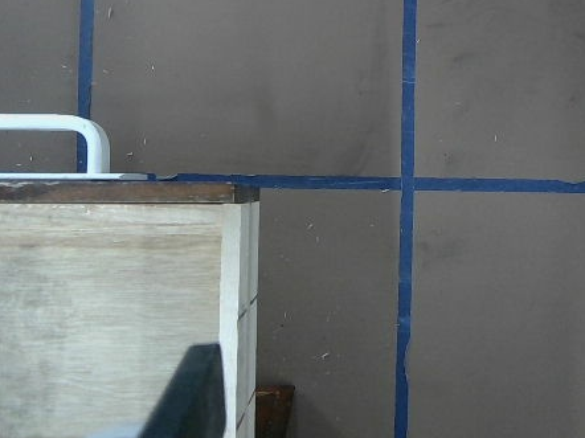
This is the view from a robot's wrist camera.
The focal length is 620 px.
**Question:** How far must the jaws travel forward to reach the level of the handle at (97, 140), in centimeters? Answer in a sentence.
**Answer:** The approach-axis offset between the TCP and the handle at (97, 140) is 16.2 cm.

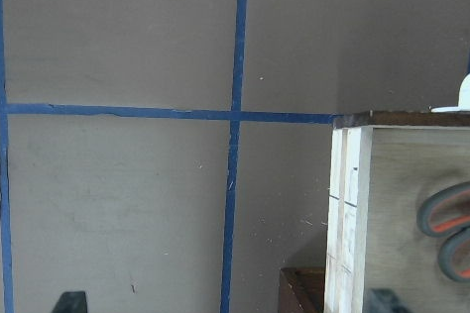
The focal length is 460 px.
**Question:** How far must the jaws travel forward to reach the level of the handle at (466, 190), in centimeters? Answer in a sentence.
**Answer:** The approach-axis offset between the TCP and the handle at (466, 190) is 22.0 cm.

